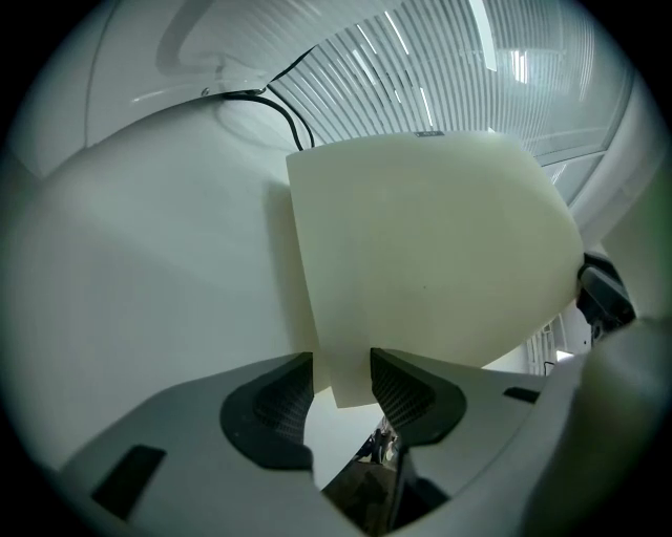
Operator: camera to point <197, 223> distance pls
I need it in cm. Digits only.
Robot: 8.2
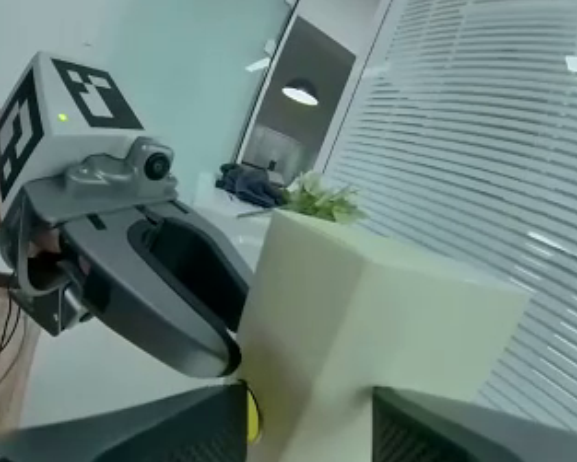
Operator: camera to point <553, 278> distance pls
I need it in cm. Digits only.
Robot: 32.2
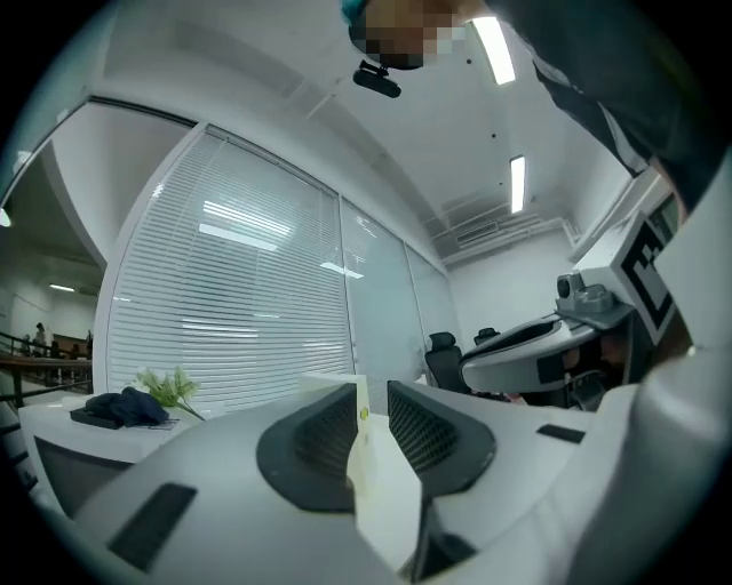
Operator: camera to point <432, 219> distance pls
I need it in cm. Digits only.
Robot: 273.0
